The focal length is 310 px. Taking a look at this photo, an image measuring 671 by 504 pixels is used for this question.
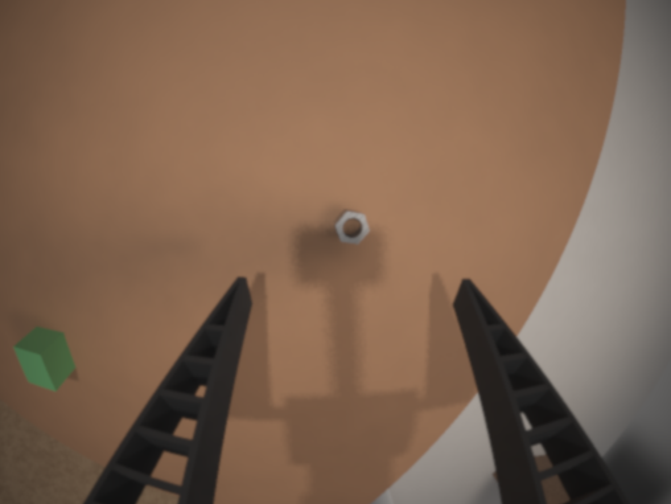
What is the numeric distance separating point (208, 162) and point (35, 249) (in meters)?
0.145

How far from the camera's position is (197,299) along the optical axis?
0.166 m

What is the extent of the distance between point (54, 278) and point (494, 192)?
0.296 meters

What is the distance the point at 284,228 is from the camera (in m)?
0.161

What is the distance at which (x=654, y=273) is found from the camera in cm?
121.3

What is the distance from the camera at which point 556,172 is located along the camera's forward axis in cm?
17.9

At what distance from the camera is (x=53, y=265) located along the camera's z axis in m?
0.143

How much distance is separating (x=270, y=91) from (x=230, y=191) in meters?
0.055

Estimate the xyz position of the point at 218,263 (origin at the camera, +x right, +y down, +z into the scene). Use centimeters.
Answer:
(-6.4, 0.7, 16.1)

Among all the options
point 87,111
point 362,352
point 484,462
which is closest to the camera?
point 87,111

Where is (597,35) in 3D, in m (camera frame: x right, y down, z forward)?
(0.232, -0.184, 0.150)

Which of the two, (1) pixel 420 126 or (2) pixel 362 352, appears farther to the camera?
(2) pixel 362 352

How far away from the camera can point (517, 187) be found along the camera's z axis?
17.6 cm

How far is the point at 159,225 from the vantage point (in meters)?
0.150

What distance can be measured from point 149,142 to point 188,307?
0.096 m

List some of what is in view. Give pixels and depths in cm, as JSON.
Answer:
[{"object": "nut", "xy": [357, 233], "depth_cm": 16.4}, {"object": "cube", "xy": [45, 357], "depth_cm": 13.2}]

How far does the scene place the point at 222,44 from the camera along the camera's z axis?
127 millimetres

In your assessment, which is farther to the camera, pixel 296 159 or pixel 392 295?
pixel 392 295
